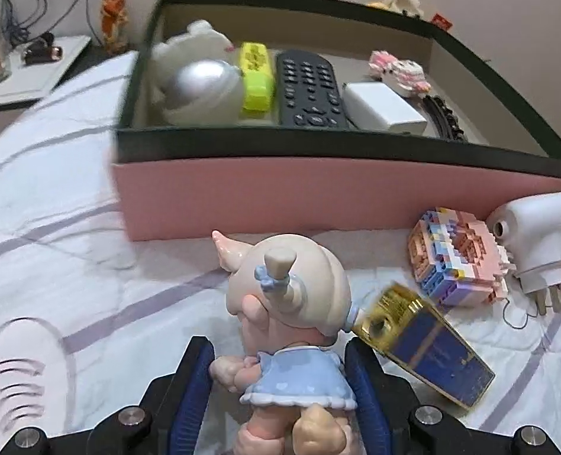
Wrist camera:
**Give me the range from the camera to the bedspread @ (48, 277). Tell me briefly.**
Estimated at 13.5 cm.

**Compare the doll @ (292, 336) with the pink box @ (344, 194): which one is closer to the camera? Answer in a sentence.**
The doll is the nearer one.

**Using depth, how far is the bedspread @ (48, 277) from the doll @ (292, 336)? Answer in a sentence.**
My estimate is 11.0 cm.

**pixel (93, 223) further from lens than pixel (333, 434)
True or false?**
true

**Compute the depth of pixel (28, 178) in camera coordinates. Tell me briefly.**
Roughly 16.8 cm from the viewpoint.

